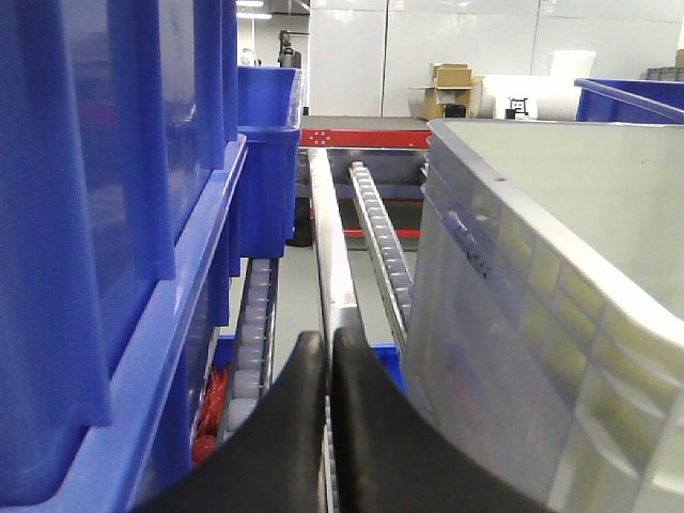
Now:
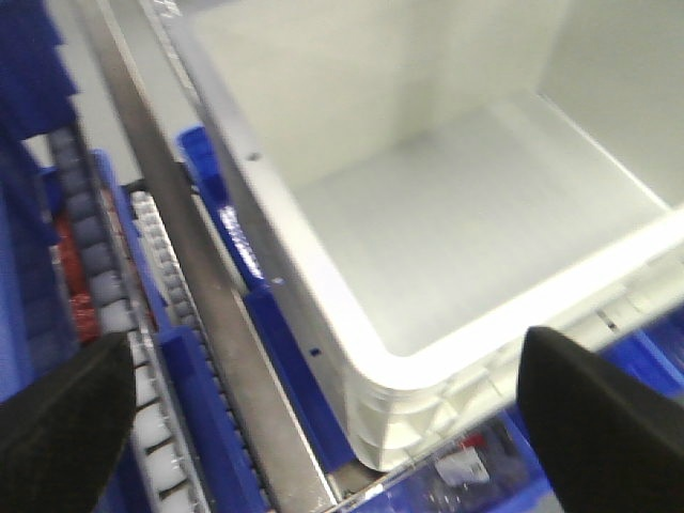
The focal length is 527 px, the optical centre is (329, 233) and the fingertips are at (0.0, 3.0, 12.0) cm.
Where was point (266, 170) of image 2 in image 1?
[513, 190]
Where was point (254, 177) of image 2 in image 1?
[500, 189]
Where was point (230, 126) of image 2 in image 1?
[475, 165]
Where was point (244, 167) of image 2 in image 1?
[490, 183]
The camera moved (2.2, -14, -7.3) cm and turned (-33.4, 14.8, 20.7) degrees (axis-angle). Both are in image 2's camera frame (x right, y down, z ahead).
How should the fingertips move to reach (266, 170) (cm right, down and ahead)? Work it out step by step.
Match in image 1: (513, 190)
Lens distortion: small
With the camera's turn undone = (513, 190) rotated by (33.4, -14.8, -20.7) degrees = (302, -219)
Shift in y = -219 - 170 = -389 px
Pixels from centre = -219 - 233 = -452 px
Depth = (focal length × move down - pixels from centre × move ahead) / shift = (527 × (-14) - (-452) × (-7.3)) / (-389) = (-7378 - 3299.6) / (-389) = -10677.6 / (-389) = 27.4 cm
Right of the camera = (x - centre x) × depth / focal length = (266 - 329) × 27.4 / 527 = -3.3 cm
Down from the camera = (y - centre y) × depth / focal length = (170 - 233) × 27.4 / 527 = -3.3 cm
From the fingertips = (right, down, depth) - fingertips = (-3.3, -3.3, 27.4) - (0.0, 3.0, 12.0) = (-3.3, -6.3, 15.4) cm
Between the fingers? no
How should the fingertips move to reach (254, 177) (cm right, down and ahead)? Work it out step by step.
Match in image 1: (500, 189)
Lens distortion: small
With the camera's turn undone = (500, 189) rotated by (33.4, -14.8, -20.7) degrees = (287, -216)
Shift in y = -216 - 177 = -393 px
Pixels from centre = -216 - 233 = -449 px
Depth = (focal length × move down - pixels from centre × move ahead) / shift = (527 × (-14) - (-449) × (-7.3)) / (-393) = (-7378 - 3277.7) / (-393) = -10655.7 / (-393) = 27.1 cm
Right of the camera = (x - centre x) × depth / focal length = (254 - 329) × 27.1 / 527 = -3.9 cm
Down from the camera = (y - centre y) × depth / focal length = (177 - 233) × 27.1 / 527 = -2.9 cm
From the fingertips = (right, down, depth) - fingertips = (-3.9, -2.9, 27.1) - (0.0, 3.0, 12.0) = (-3.9, -5.9, 15.1) cm
Between the fingers? no
